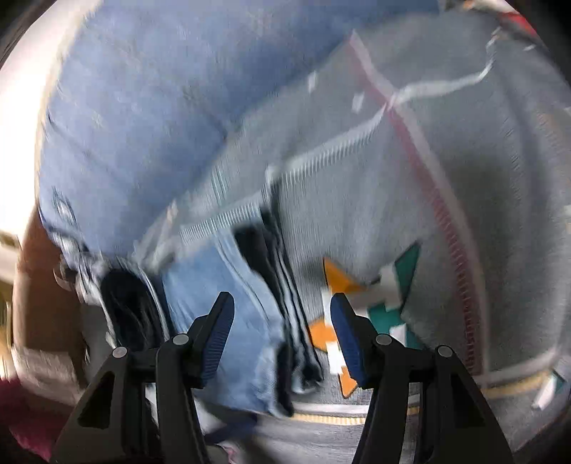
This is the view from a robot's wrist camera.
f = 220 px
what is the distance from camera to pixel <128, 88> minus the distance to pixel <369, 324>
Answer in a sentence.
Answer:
Behind pixel <369, 324>, at a greater camera distance, sits pixel <128, 88>, by 14.6 centimeters.
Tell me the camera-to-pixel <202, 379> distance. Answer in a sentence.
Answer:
The camera sees pixel <202, 379> at a depth of 6.4 centimeters.
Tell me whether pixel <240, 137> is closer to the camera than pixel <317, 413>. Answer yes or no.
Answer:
no
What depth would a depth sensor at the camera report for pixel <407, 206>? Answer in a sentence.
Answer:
Along the camera's viewing axis, pixel <407, 206> is 13.0 centimeters out.
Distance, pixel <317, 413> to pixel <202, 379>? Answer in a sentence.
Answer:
The distance from pixel <317, 413> to pixel <202, 379> is 11.1 centimeters.
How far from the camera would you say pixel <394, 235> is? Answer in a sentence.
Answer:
Pixel <394, 235> is at a depth of 13.2 centimeters.
